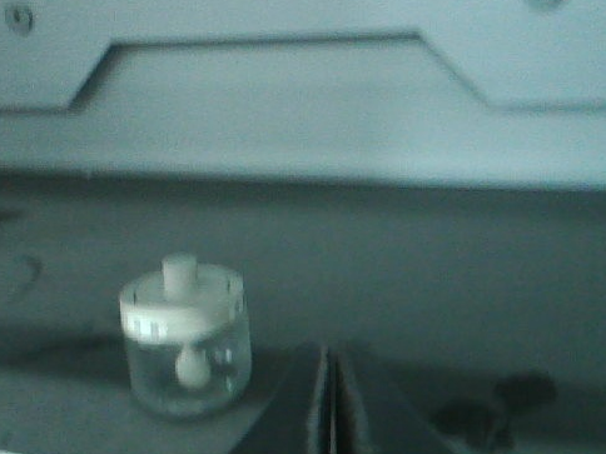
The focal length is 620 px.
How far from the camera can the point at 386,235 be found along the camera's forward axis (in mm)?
747

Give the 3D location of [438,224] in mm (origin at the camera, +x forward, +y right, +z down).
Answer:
(771, 170, -3)

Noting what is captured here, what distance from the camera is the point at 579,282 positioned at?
589 mm

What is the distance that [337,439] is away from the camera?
0.312ft

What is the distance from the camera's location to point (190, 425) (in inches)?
15.99

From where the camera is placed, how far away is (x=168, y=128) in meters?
1.103

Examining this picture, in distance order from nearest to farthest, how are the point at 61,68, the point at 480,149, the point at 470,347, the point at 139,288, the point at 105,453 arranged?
1. the point at 105,453
2. the point at 139,288
3. the point at 470,347
4. the point at 480,149
5. the point at 61,68

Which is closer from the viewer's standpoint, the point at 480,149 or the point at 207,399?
the point at 207,399

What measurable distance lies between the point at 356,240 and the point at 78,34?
2.159 feet

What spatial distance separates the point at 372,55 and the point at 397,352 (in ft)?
1.922

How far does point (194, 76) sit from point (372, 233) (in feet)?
1.571

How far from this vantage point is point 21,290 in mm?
649

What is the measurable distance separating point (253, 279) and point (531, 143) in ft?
1.652

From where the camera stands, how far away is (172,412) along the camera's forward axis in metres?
0.413

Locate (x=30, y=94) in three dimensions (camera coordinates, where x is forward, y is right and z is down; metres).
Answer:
(1.156, -0.489, -0.240)

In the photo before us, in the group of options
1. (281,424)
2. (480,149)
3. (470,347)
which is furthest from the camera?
(480,149)

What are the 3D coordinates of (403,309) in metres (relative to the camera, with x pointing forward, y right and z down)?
(0.555, 0.091, 0.074)

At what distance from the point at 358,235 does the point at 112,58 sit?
1.988 ft

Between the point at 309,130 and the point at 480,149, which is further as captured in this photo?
the point at 309,130

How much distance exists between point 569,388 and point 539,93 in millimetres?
562

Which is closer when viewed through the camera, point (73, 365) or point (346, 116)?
point (73, 365)

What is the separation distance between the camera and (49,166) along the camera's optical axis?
1.216m

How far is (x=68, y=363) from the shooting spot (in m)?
0.498
